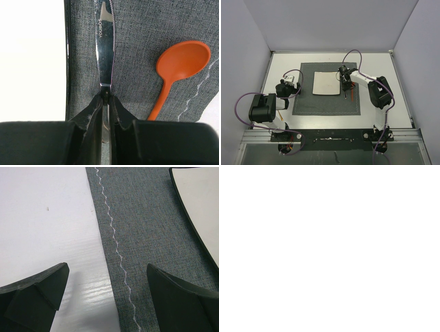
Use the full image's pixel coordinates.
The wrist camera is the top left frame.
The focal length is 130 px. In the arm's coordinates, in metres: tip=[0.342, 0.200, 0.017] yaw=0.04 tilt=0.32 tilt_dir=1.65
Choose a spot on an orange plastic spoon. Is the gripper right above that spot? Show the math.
Orange plastic spoon: pixel (181, 62)
Where the gripper would land: (106, 98)
Offset right in the image ≈ 0.065 m
Offset up in the image ≈ 0.047 m
Image right, in the arm's axes = (cos(yaw), sin(yaw)) = (cos(0.04), sin(0.04)) = (0.999, 0.040)
Image up, in the arm's axes = (-sin(yaw), cos(yaw)) = (-0.040, 0.999)
Move = offset right × image right + offset up × image up = 0.065 × (0.999, 0.040) + 0.047 × (-0.040, 0.999) = (0.063, 0.050) m
New position = tip + move = (0.342, 0.200) + (0.063, 0.050) = (0.405, 0.250) m
Length of the move = √(0.063² + 0.050²) = 0.080 m
Lined up (within 0.02 m)? 0.080 ≥ 0.02, so no
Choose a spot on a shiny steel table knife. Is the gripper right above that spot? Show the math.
Shiny steel table knife: pixel (104, 51)
Where the gripper would land: (106, 98)
Offset right in the image ≈ -0.001 m
Offset up in the image ≈ 0.054 m
Image right, in the arm's axes = (cos(yaw), sin(yaw)) = (cos(0.04), sin(0.04)) = (0.999, 0.040)
Image up, in the arm's axes = (-sin(yaw), cos(yaw)) = (-0.040, 0.999)
Move = offset right × image right + offset up × image up = -0.001 × (0.999, 0.040) + 0.054 × (-0.040, 0.999) = (-0.003, 0.054) m
New position = tip + move = (0.342, 0.200) + (-0.003, 0.054) = (0.339, 0.254) m
Length of the move = √((-0.003)² + 0.054²) = 0.054 m
Lined up (within 0.02 m)? 0.054 ≥ 0.02, so no
